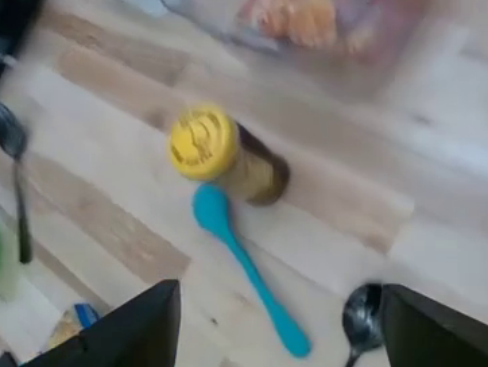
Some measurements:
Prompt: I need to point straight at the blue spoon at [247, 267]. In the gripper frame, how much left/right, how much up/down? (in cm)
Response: 0.7 centimetres left and 10.5 centimetres down

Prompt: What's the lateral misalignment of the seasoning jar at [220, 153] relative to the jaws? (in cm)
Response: 2.4 centimetres left

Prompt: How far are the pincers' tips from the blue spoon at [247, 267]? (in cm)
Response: 25.7 centimetres

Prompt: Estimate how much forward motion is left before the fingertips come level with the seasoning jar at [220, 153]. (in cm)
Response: 17.8 centimetres

